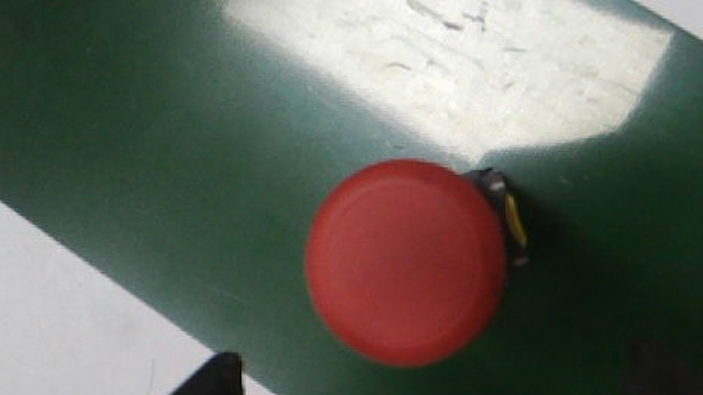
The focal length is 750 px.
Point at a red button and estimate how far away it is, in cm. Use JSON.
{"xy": [407, 257], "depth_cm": 13.3}
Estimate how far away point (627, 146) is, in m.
0.204
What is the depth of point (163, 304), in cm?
22.6
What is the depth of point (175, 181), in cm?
22.5
